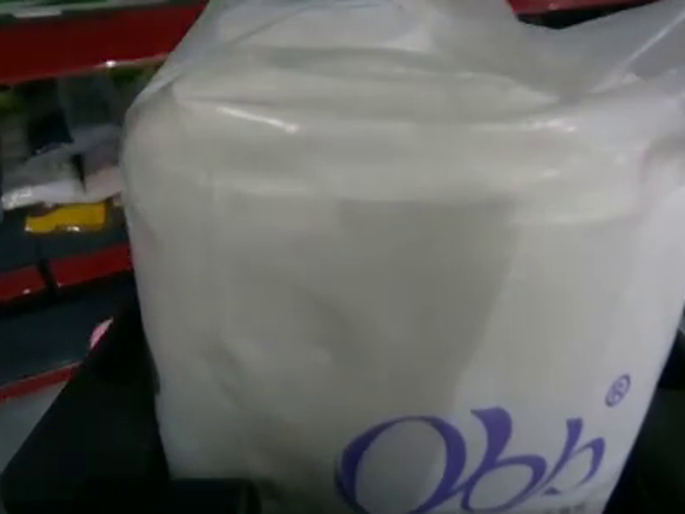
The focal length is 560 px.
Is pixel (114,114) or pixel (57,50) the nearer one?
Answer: Between pixel (114,114) and pixel (57,50), the one that comes first in depth is pixel (57,50).
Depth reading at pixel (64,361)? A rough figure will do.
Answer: In camera coordinates, pixel (64,361) has a depth of 1062 mm.
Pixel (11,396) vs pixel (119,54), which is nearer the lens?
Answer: Checking pixel (11,396) against pixel (119,54), the one with less depth is pixel (119,54).
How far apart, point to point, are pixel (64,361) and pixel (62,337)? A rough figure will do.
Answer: The distance separating pixel (64,361) and pixel (62,337) is roughly 46 mm.
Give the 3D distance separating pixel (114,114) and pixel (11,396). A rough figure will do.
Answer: A string stretched from pixel (114,114) to pixel (11,396) would measure 667 mm.
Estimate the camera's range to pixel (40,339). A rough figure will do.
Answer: The range from the camera to pixel (40,339) is 1063 mm.
